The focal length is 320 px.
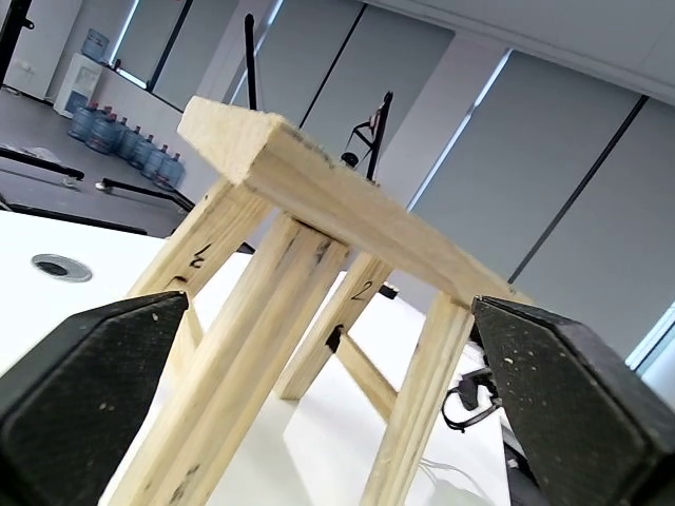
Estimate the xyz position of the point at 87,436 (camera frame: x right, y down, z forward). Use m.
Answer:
(-0.048, 0.031, 0.061)

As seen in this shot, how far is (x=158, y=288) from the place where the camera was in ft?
0.884

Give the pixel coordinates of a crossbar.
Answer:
[364, 373]

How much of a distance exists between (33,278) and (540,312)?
1.471 ft

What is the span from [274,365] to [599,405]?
5.92 inches

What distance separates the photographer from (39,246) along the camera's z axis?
15.23 inches

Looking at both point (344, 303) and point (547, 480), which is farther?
point (344, 303)

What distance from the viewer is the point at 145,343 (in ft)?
0.260

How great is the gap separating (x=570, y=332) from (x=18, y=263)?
1.571 feet

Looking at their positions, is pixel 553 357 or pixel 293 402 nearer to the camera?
pixel 553 357

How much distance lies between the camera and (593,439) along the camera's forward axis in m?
0.055

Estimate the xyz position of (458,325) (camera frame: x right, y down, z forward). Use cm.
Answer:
(8.6, 3.5, 22.8)

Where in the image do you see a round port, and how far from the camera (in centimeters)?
(59, 269), 37.1 centimeters

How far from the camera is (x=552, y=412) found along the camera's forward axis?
2.53 inches

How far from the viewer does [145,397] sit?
0.081 m

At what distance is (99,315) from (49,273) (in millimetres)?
391

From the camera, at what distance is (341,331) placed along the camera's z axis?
14.26 inches

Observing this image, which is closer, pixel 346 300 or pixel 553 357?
pixel 553 357

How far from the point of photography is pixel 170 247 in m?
0.267
